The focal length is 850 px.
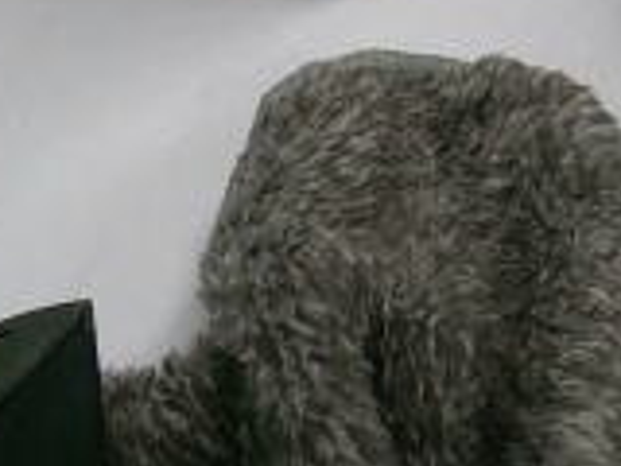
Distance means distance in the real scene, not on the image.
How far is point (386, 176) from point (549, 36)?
0.284 feet

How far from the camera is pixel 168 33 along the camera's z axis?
0.824 ft

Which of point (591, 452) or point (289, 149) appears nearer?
point (591, 452)

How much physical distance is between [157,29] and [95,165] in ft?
0.162

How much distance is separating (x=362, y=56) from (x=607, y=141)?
0.188ft

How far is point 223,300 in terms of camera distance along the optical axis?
0.120 meters

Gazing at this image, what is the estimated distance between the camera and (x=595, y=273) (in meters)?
0.149

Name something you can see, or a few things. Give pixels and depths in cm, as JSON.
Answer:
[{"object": "grey fuzzy cloth", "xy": [424, 168], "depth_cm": 18.7}]

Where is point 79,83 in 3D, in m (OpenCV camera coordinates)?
(-0.063, -0.041, 0.243)

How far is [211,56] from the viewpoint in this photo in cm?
24.5

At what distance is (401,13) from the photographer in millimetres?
248

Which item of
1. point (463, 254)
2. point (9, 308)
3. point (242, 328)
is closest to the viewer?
point (242, 328)

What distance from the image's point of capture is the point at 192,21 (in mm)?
252

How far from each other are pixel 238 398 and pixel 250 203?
49 millimetres

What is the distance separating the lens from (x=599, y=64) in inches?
9.14

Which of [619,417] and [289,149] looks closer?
[619,417]

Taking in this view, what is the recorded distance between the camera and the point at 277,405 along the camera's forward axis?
0.342 ft

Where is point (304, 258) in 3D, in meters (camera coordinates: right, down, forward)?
(0.000, 0.003, 0.113)
